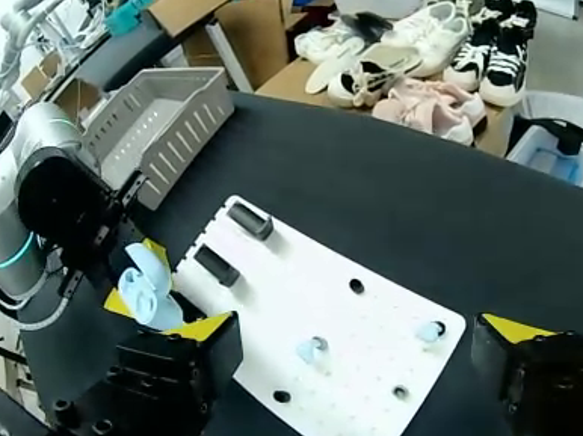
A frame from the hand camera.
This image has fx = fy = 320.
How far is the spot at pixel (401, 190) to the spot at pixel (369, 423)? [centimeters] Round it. 23 cm
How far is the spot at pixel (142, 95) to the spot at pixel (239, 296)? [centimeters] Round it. 58 cm
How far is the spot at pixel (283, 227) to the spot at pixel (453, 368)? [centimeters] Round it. 22 cm
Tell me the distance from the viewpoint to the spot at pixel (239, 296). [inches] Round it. 13 in
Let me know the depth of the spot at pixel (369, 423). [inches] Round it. 8 in
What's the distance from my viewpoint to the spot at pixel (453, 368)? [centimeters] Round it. 21 cm
